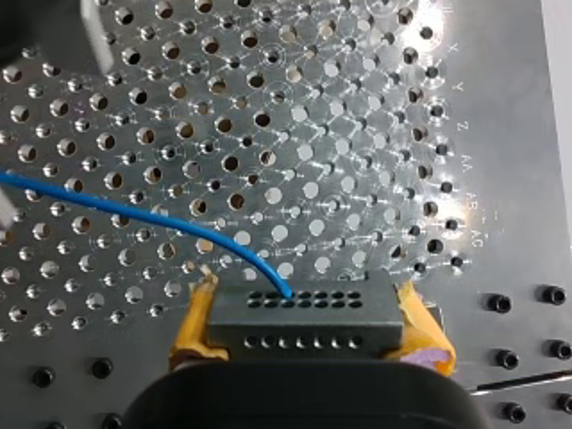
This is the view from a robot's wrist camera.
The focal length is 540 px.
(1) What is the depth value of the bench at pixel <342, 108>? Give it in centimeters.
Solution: Roughly 28.0 cm from the viewpoint.
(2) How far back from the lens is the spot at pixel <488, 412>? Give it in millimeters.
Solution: The spot at pixel <488, 412> sits about 288 mm away.
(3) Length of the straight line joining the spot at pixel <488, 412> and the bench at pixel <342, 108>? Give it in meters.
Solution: 0.181 m
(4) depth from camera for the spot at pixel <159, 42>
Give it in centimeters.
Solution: The spot at pixel <159, 42> sits about 27.6 cm away.
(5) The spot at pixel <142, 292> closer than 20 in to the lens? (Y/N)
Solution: Y
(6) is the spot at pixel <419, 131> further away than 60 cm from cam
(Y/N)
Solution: N
